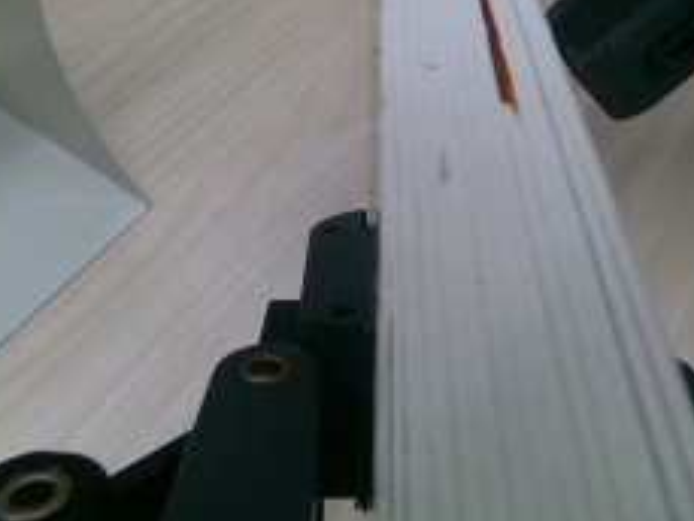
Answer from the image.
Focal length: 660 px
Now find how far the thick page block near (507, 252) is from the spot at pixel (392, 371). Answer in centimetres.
1.9 cm

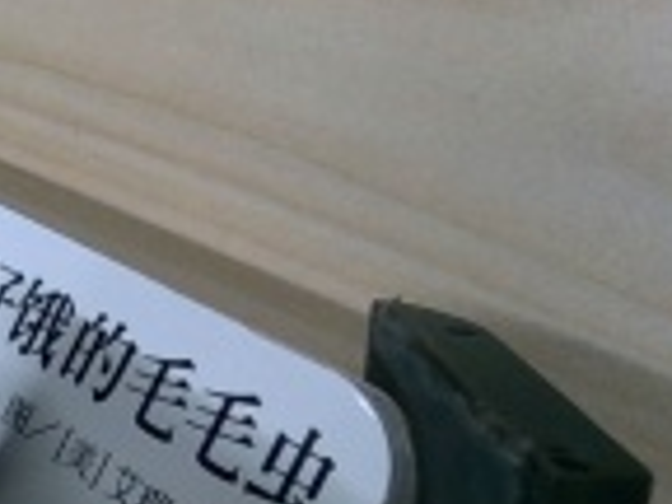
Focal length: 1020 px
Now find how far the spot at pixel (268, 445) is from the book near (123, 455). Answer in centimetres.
1.3 cm

